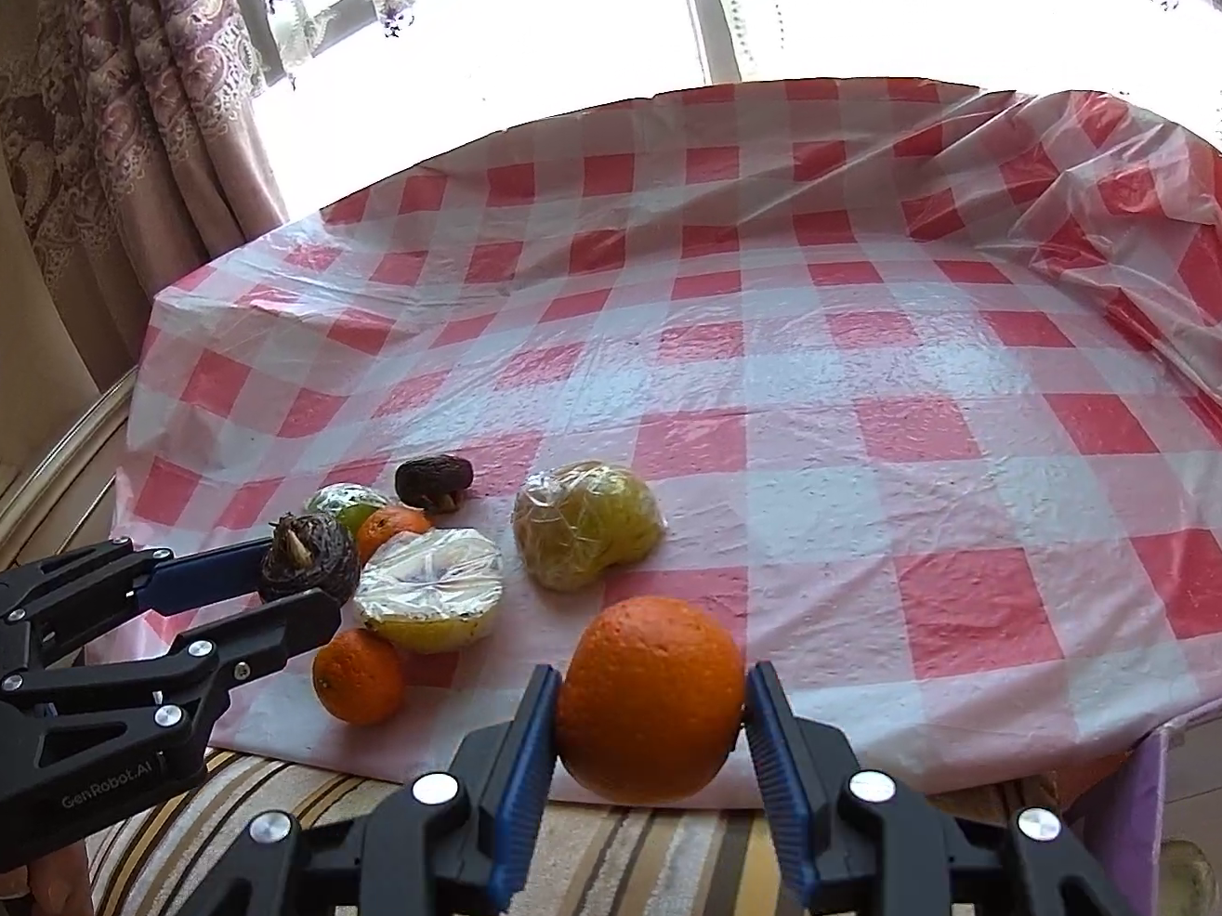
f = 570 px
Real-world size check: the yellow-green fruit at (584, 517) or the orange at (656, 681), which is smaller?
The orange

In camera depth, does carrying the orange at (656, 681) to the yellow-green fruit at (584, 517) take it farther from the lens or closer to the lens?
Farther

Image-space vertical direction of the orange at (656, 681) relative to the yellow-green fruit at (584, 517): up or down?
Down

